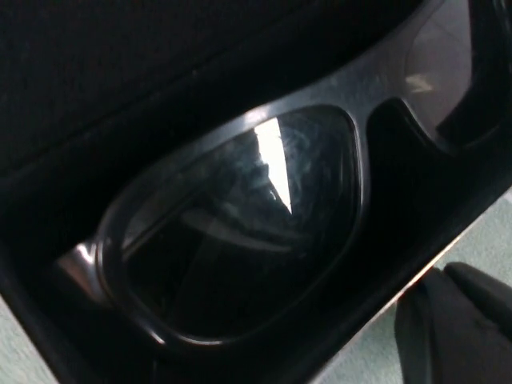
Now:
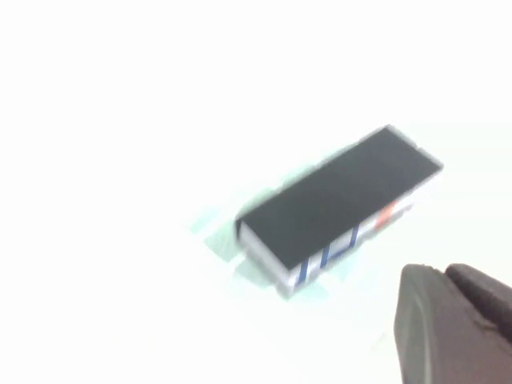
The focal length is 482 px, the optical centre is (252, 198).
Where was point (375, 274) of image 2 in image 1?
out of view
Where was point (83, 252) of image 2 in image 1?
out of view
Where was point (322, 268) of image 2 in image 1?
out of view
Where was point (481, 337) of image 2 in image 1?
on the gripper
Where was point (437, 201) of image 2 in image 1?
out of view
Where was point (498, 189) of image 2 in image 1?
out of view
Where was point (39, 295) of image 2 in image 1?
out of view
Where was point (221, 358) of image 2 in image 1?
out of view
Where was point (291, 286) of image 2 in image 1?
out of view
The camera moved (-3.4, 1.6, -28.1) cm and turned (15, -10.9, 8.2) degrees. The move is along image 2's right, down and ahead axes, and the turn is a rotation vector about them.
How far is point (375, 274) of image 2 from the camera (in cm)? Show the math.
In image 1: out of view, so can't triangulate
Depth by eye ≈ 35.9 cm
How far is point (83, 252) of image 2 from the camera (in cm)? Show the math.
In image 1: out of view, so can't triangulate
Depth by eye ≈ 38.6 cm
